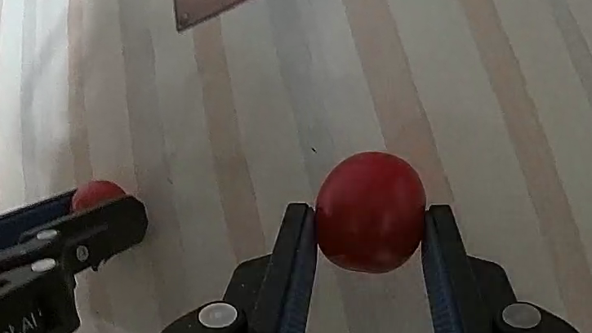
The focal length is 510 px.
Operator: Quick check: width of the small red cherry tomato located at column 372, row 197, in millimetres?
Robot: 25 millimetres
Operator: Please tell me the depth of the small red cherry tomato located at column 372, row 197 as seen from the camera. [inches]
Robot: 4.5 inches
